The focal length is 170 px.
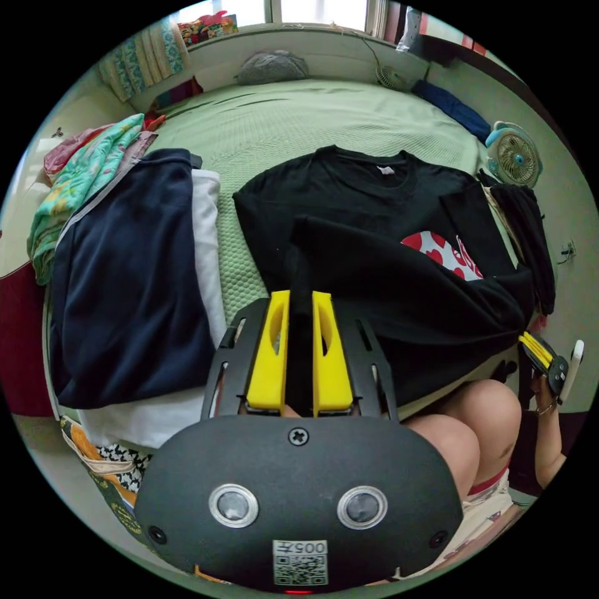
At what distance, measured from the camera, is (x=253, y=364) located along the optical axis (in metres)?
0.075

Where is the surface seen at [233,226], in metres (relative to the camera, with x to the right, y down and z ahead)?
(-0.092, -0.102, 0.210)

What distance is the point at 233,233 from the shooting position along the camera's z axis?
207mm

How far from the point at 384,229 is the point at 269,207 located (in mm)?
158

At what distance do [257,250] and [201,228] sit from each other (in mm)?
73

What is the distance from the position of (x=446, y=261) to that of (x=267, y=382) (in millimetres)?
295

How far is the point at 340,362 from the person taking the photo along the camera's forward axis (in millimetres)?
77

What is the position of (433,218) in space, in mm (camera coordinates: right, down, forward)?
(217, -139, 219)

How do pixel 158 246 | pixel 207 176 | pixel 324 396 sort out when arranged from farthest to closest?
pixel 207 176
pixel 158 246
pixel 324 396

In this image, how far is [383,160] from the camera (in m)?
0.247

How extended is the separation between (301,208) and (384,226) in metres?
0.117

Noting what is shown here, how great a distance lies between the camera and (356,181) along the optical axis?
0.758 feet

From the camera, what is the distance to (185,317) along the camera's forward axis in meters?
0.151

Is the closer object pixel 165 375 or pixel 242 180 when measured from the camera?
pixel 165 375

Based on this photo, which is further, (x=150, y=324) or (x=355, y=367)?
(x=150, y=324)

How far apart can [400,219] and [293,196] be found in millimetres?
158

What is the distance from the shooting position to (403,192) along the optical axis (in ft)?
0.758

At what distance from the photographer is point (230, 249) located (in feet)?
0.667

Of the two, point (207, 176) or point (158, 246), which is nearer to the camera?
point (158, 246)

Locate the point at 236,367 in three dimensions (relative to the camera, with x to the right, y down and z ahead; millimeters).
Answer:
(-30, 29, 72)

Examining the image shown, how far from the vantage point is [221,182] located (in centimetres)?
22.7

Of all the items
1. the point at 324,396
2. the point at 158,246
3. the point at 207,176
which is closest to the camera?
the point at 324,396

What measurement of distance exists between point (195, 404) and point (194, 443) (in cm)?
15.7
